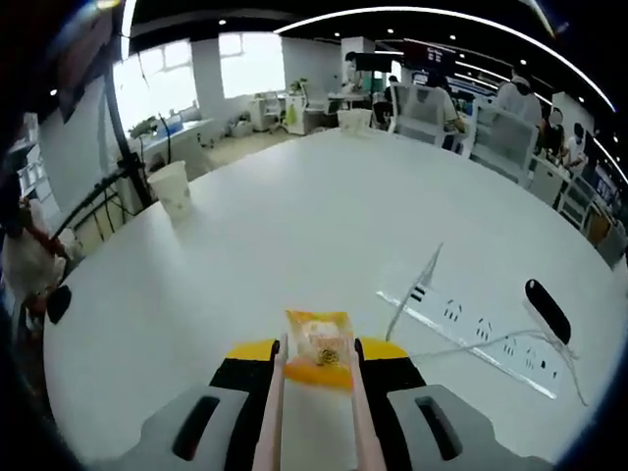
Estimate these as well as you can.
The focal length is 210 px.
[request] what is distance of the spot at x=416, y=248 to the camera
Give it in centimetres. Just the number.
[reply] 23.3
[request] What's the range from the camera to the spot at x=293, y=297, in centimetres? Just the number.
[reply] 19.4
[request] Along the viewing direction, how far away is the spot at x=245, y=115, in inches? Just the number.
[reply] 149.8
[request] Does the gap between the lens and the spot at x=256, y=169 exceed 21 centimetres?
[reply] Yes
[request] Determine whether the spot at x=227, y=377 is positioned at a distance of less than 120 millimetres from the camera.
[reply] Yes
